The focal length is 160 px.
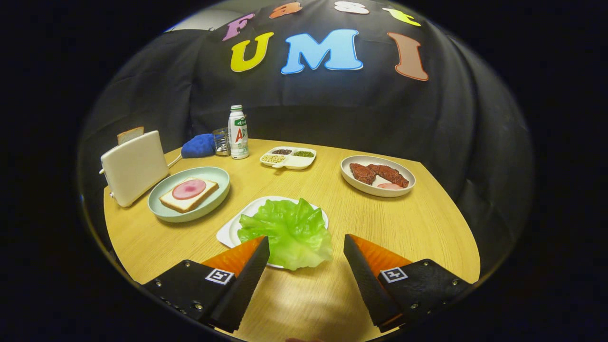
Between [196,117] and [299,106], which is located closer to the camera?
[299,106]

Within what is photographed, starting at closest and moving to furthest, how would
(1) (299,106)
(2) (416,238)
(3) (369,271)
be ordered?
(3) (369,271) < (2) (416,238) < (1) (299,106)

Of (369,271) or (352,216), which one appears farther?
(352,216)

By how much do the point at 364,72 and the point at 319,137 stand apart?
37.0 cm

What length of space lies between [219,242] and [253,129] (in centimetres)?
69.6

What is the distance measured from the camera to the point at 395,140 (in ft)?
1.705

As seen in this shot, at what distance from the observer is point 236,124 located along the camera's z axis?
42.0 centimetres

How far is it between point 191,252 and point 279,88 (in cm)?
73.5

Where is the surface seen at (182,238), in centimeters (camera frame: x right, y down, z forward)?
(-19.5, 10.9, 16.4)

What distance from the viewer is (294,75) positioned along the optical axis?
53.3 centimetres

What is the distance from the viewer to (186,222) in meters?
0.198

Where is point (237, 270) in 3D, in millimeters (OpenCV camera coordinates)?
(-47, 72, 79)

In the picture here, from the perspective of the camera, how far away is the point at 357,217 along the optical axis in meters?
0.248

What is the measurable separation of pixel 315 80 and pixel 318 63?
0.094 metres

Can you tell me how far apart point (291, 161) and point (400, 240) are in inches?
13.50

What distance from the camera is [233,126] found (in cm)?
42.1

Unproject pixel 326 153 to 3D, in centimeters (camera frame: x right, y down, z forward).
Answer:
(6.8, -9.7, 55.0)

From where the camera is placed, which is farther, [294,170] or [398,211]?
[294,170]

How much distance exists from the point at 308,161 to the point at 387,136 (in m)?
0.341

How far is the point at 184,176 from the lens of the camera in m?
0.306

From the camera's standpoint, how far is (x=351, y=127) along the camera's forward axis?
1.842 feet

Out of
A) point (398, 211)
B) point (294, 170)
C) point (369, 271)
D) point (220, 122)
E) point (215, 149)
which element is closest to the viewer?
point (369, 271)

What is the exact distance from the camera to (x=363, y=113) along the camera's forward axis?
51.6cm
